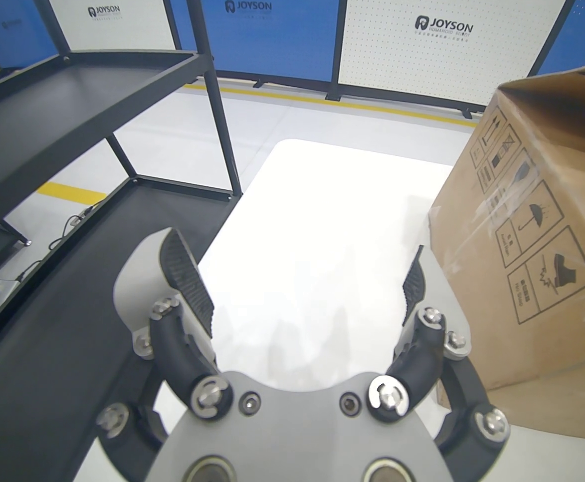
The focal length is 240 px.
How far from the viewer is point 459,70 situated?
5.611ft

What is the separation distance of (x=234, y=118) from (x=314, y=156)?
1.76 meters

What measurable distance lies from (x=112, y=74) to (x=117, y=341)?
0.50m

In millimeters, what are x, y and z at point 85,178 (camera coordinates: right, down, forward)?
(-1221, -369, 1379)

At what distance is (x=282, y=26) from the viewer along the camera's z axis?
1.82 m

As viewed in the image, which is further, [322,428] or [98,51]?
[98,51]

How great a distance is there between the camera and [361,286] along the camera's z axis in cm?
25.6

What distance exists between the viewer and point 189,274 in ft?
0.33

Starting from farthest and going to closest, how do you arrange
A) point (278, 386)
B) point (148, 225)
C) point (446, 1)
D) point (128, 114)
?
point (446, 1) > point (148, 225) > point (128, 114) > point (278, 386)

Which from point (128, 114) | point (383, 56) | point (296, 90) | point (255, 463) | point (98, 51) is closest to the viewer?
point (255, 463)

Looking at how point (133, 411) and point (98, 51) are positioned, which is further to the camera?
point (98, 51)

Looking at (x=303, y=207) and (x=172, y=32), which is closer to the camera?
(x=303, y=207)

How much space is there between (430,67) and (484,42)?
39.4cm

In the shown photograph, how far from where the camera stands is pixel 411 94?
1.95 meters

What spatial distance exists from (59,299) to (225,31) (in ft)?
7.81

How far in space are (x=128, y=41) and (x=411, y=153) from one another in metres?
2.73

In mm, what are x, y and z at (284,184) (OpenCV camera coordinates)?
(-11, -86, 359)

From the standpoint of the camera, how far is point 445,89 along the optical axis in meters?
1.84

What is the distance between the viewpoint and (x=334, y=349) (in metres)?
0.22

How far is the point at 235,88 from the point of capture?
7.399 feet

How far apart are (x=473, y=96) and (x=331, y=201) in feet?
7.74

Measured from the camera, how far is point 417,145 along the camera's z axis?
1644 millimetres

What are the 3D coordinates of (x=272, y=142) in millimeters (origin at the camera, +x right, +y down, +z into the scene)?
(-138, -694, 1657)
